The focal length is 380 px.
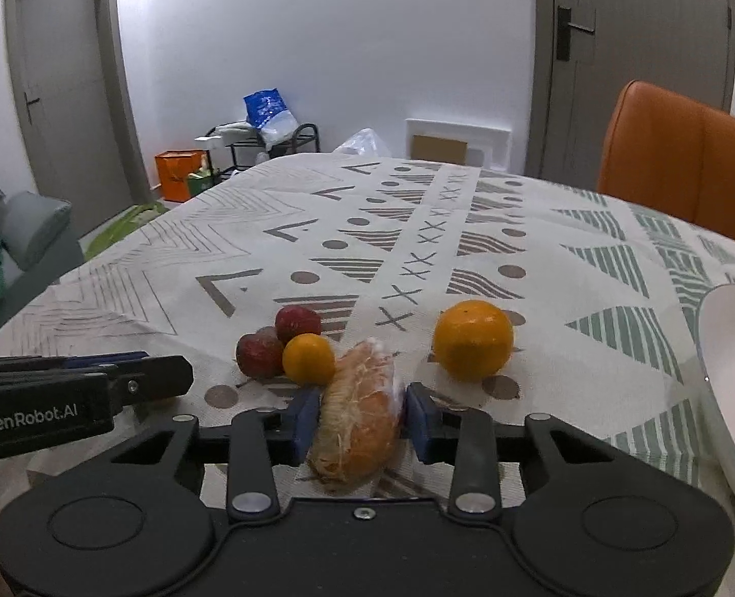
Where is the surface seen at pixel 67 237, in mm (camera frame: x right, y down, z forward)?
(-1164, -239, 1122)

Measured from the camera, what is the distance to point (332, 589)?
0.039 meters

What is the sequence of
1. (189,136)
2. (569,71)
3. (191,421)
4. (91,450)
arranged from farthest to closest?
1. (189,136)
2. (569,71)
3. (91,450)
4. (191,421)

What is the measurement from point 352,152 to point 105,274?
4.570 feet

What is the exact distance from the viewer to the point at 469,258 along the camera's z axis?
24.7cm

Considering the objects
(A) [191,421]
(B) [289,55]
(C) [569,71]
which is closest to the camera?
(A) [191,421]

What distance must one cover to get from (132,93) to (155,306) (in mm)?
2616

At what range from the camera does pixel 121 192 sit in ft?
7.233

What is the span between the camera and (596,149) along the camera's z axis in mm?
1243

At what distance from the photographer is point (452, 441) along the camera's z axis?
0.296 ft

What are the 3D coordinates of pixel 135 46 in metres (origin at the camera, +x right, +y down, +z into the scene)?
(-1.517, -1.659, 1.733)

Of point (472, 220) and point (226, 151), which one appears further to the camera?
point (226, 151)

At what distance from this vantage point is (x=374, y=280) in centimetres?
23.1

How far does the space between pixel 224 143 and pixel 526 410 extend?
1.991 metres

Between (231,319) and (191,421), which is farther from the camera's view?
(231,319)

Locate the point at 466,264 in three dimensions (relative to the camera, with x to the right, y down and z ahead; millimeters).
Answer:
(65, -22, 243)

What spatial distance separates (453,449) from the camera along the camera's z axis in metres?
0.091

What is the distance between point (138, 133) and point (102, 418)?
2.769 metres

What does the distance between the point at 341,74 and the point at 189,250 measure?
1.582 meters

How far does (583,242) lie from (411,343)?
0.585 feet

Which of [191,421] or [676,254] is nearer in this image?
[191,421]

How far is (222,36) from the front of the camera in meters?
1.582

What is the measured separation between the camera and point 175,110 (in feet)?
6.524
